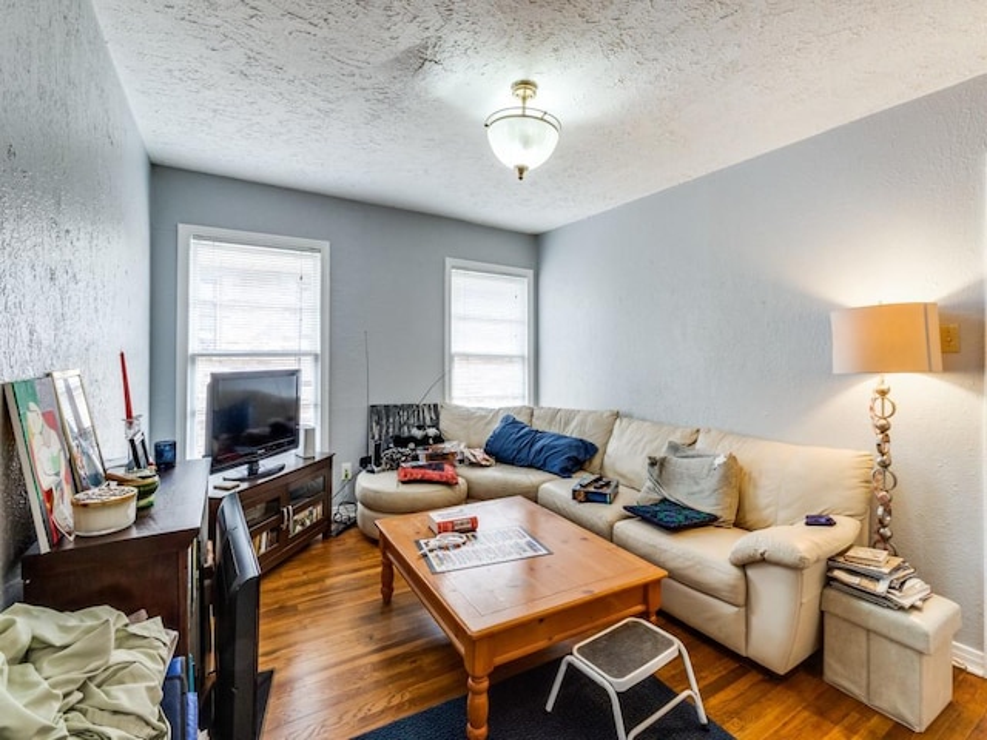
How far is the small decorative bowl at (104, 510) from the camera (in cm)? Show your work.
Endpoints: (72, 510), (137, 510)
True size: about 16.0 cm
Apparent size = 137 - 72 = 65 px
Focal length: about 460 px
Depth = focal length * true size / apparent size = 460 * 16.0 / 65 = 113.2 cm
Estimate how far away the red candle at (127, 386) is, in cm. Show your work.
Endpoints: (122, 351), (130, 421)
True size: about 31.0 cm
Apparent size = sqrt((130 - 122)^2 + (421 - 351)^2) = 70 px
Depth = focal length * true size / apparent size = 460 * 31.0 / 70 = 203.7 cm
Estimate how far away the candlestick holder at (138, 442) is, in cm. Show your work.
Endpoints: (134, 415), (140, 470)
True size: about 21.3 cm
Apparent size = sqrt((140 - 134)^2 + (470 - 415)^2) = 55 px
Depth = focal length * true size / apparent size = 460 * 21.3 / 55 = 178.1 cm
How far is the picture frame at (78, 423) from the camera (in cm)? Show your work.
Endpoints: (65, 370), (92, 488)
True size: about 35.4 cm
Apparent size = sqrt((92 - 65)^2 + (488 - 370)^2) = 121 px
Depth = focal length * true size / apparent size = 460 * 35.4 / 121 = 134.6 cm
